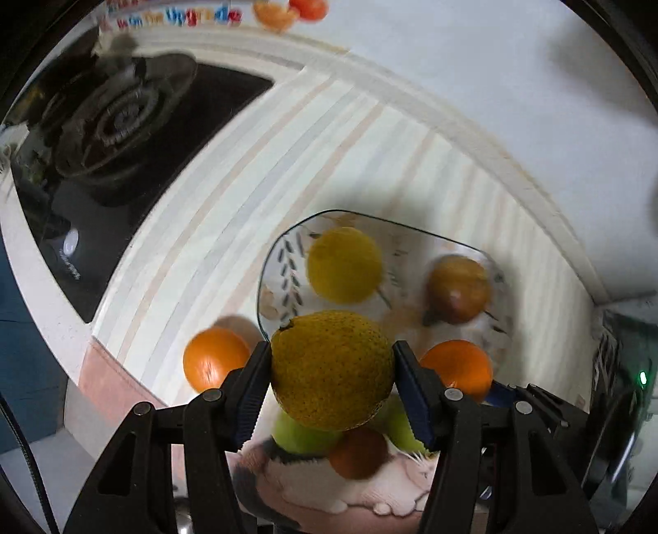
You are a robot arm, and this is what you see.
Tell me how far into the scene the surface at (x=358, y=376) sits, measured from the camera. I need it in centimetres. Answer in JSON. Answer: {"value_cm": 9.0}
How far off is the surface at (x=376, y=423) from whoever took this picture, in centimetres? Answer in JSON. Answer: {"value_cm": 22.3}
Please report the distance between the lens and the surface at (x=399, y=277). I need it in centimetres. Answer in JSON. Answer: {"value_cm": 24.8}
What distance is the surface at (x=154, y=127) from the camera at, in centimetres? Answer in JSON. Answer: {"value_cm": 22.5}
